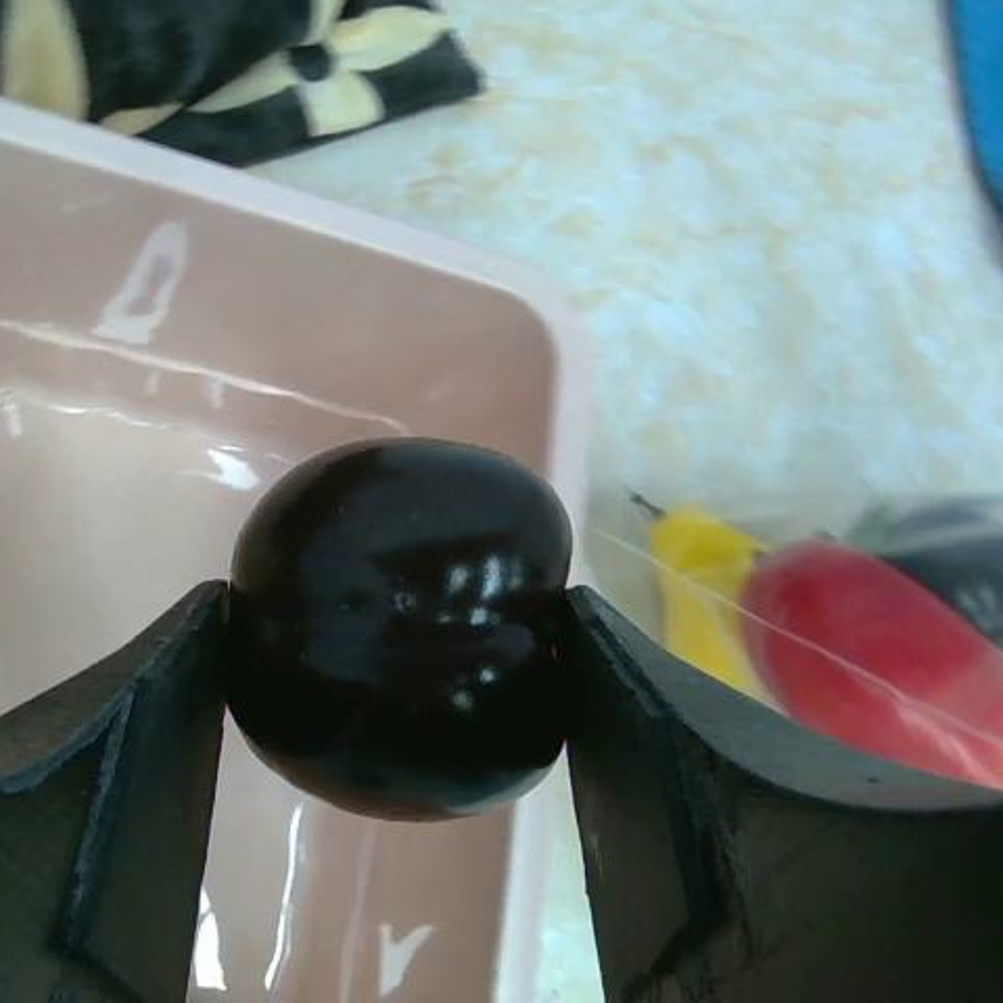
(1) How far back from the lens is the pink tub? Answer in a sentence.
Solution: Its depth is about 22.8 centimetres.
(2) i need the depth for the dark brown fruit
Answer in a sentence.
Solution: I'd say 11.5 centimetres.
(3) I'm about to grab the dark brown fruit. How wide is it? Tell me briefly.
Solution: 5.1 centimetres, roughly.
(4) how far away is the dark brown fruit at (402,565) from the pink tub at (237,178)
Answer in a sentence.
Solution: The distance is about 15.8 centimetres.
